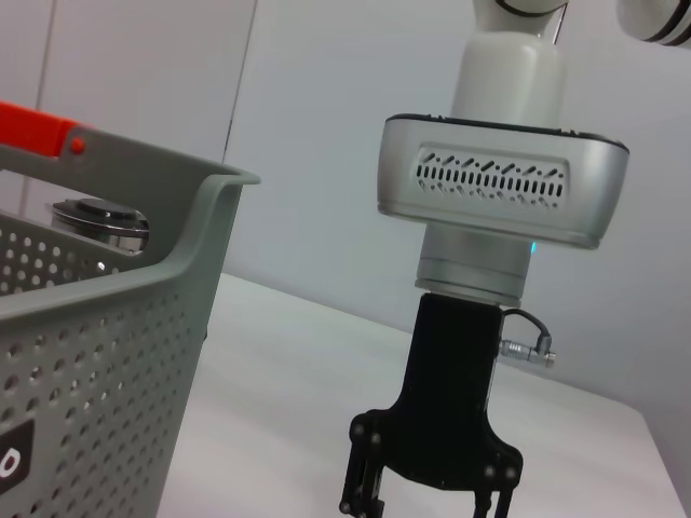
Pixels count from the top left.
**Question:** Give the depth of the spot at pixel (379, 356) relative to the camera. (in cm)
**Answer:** Around 73.7 centimetres.

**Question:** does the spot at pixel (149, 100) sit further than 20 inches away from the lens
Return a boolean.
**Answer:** true

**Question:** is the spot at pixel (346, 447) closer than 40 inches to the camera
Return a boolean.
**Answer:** true

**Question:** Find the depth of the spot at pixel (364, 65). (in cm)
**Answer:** Depth: 86.4 centimetres.

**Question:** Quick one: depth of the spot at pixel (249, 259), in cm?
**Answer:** Roughly 94.1 centimetres.

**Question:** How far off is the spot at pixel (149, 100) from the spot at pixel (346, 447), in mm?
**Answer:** Just about 432 millimetres.

